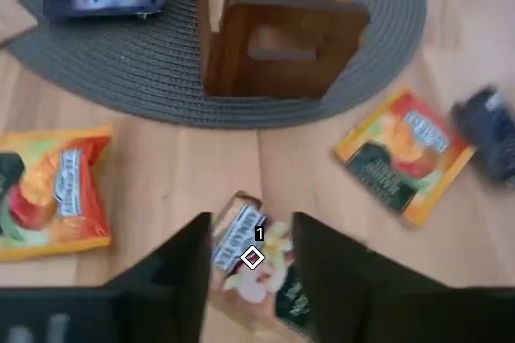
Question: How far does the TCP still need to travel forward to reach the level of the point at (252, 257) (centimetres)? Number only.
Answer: 3.6

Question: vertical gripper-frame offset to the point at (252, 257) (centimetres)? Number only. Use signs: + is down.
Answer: +3.8

